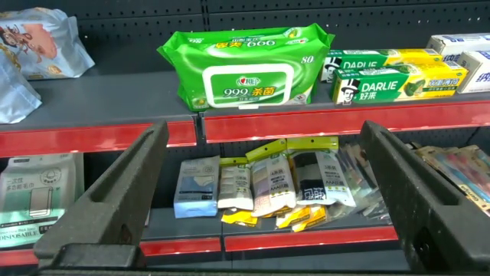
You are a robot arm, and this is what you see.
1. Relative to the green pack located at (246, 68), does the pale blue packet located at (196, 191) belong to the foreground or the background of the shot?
The background.
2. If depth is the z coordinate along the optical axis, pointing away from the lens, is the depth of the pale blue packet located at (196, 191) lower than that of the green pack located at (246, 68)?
No.
